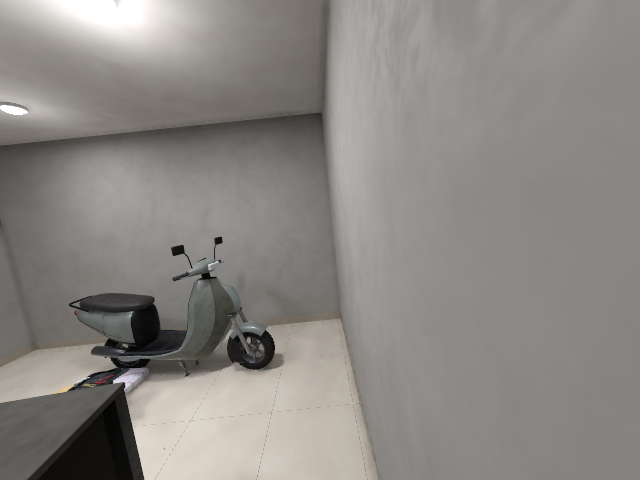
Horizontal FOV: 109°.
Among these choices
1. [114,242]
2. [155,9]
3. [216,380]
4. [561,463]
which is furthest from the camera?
[114,242]

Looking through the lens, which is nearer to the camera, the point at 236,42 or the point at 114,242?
the point at 236,42

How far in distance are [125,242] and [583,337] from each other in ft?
12.512

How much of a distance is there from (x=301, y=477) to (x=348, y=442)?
326mm

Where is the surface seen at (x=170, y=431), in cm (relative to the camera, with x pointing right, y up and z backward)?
(-105.9, -135.6, -162.8)

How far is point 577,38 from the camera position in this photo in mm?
147

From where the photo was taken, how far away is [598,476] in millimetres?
160

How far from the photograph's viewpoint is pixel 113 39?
4.620 feet

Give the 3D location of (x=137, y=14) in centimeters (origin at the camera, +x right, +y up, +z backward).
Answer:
(-100.2, 123.8, -126.1)

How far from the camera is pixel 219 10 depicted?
4.226 feet

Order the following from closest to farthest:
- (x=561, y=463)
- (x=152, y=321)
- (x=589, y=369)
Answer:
(x=589, y=369) → (x=561, y=463) → (x=152, y=321)

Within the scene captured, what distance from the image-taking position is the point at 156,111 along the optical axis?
91.63 inches

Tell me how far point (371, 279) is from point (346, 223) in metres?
0.639

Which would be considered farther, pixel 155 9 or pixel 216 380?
pixel 216 380

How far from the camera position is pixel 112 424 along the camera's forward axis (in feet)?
3.305

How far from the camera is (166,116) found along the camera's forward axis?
8.050ft

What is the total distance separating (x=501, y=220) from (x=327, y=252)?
2.740 metres

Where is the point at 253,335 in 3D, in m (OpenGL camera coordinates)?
(-0.614, -0.881, -2.120)

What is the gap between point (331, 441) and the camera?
1440 millimetres

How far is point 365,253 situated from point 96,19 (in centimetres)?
193.1

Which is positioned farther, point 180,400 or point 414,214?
point 180,400

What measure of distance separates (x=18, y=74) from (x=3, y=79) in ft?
0.513

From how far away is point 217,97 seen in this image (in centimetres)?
218.4
